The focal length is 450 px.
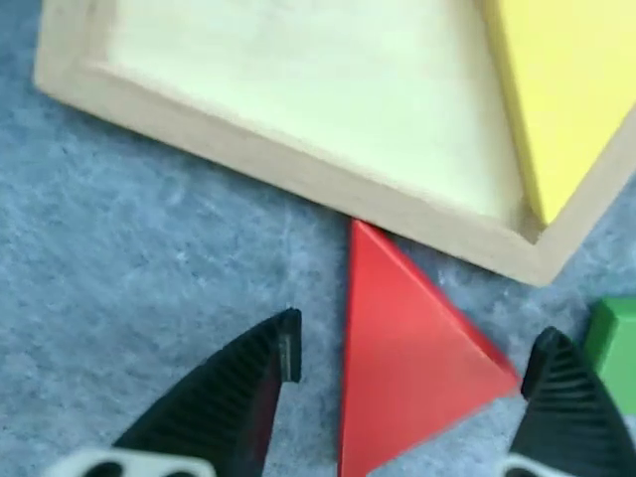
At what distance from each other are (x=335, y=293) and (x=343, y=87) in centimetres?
5.2

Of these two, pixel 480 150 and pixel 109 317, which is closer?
pixel 480 150

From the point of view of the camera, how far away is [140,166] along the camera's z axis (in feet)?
0.337

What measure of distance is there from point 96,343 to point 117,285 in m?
0.022

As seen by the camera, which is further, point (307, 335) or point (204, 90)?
point (307, 335)

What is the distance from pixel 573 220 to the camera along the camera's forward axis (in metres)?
0.098

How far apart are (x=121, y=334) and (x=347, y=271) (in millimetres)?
65

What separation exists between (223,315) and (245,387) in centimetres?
3.2

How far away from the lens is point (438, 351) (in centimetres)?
11.5

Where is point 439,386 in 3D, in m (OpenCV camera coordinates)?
(0.029, 0.039, 0.120)

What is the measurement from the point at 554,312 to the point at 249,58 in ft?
0.320

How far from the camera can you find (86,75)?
0.283ft

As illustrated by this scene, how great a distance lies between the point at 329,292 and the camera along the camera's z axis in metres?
0.117

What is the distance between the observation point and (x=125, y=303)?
12.0cm

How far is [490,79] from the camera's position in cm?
9.1

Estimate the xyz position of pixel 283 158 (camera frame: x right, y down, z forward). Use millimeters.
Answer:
(-10, -17, 94)

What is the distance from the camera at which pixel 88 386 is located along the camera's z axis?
0.134 metres

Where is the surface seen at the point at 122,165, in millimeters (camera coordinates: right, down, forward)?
(-47, -17, 102)

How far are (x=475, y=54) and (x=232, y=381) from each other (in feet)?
0.270

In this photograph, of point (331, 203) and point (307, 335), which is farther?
point (307, 335)

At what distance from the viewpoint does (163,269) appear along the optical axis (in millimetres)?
115
